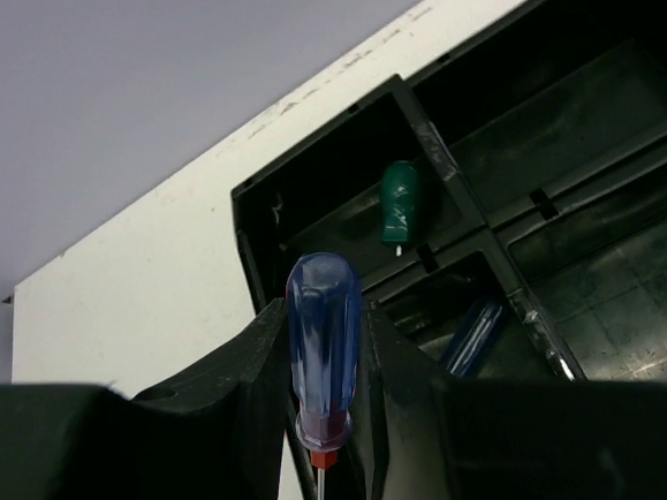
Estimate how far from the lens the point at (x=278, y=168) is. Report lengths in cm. 30.1 centimetres, roughly.
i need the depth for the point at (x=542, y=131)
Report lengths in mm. Around 302 millimetres.
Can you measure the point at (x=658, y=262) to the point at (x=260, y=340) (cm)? My estimate is 24.3 centimetres.
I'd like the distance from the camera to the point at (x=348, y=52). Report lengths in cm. Close to 41.8 centimetres.
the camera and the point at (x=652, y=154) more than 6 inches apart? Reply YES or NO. YES
